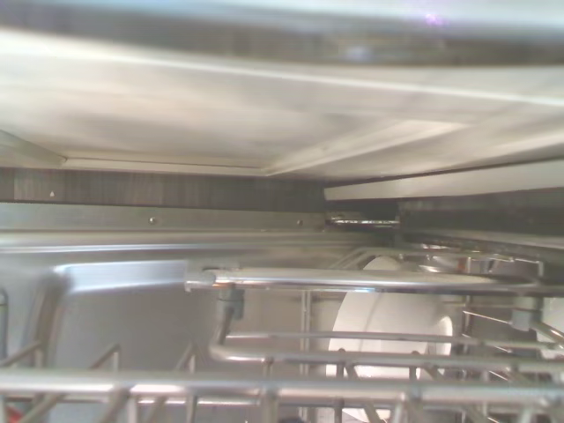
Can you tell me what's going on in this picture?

It's a slightly blurry close view of metal wire dishwasher racks with white dishware in them, beneath a pale overhanging surface.

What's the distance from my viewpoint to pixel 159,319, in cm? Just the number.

43.9

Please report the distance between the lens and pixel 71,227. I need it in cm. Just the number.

40.3

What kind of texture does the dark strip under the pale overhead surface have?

fine streaky lines

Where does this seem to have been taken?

It looks like the inside of an open dishwasher, just under a countertop.

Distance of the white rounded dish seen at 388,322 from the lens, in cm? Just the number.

45.8

